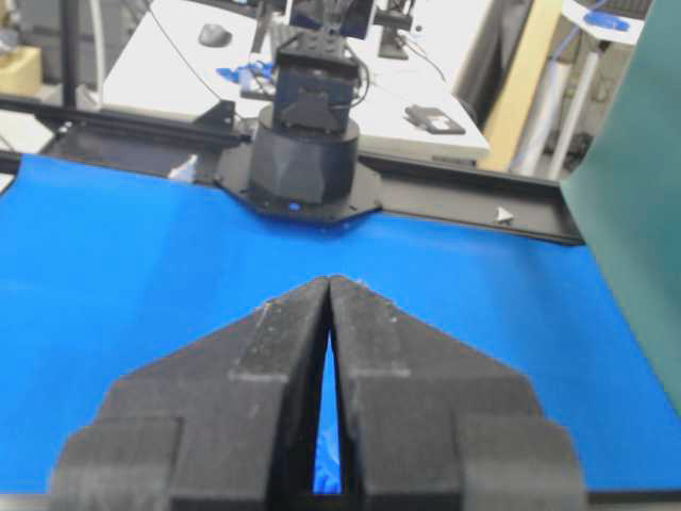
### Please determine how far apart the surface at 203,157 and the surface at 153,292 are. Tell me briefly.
Just about 335 millimeters.

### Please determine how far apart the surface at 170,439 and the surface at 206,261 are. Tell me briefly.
Just about 618 millimeters.

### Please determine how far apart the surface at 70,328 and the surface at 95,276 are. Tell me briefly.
Just about 82 millimeters.

